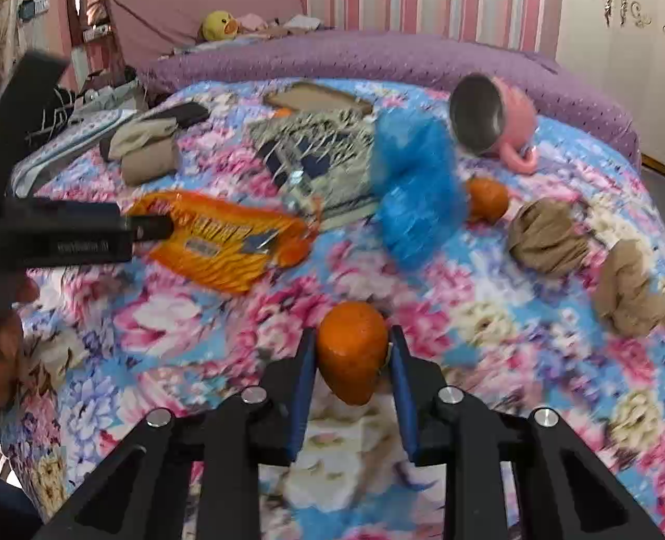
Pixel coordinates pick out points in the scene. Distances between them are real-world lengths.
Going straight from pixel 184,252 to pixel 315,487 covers 149 millimetres.
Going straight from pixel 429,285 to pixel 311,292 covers 59 millimetres.
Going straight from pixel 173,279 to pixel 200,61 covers 1344 millimetres.
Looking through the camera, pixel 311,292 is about 158 millimetres away.
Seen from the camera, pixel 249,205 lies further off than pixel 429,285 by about 57 millimetres.
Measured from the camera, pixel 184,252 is 182 millimetres away.
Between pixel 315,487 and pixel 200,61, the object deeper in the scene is pixel 200,61.
